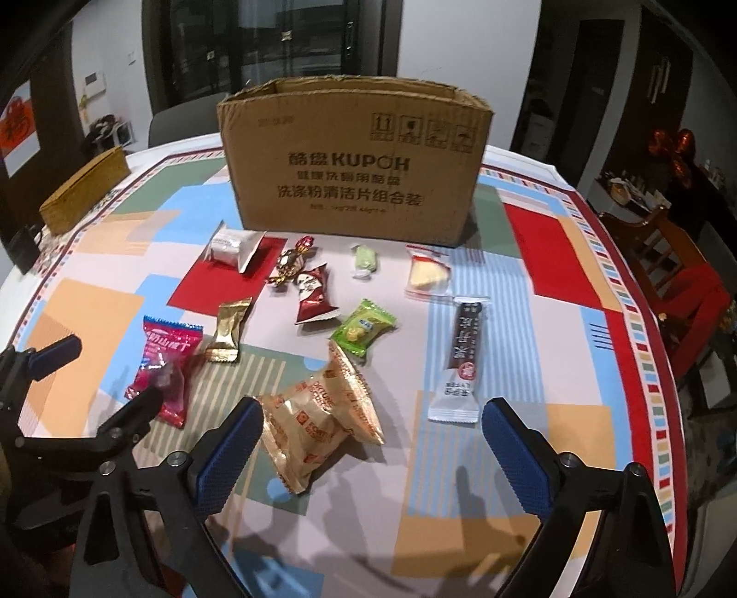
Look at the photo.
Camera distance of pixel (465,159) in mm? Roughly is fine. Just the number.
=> 195
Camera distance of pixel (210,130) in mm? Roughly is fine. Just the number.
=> 633
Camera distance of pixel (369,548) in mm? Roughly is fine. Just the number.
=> 123
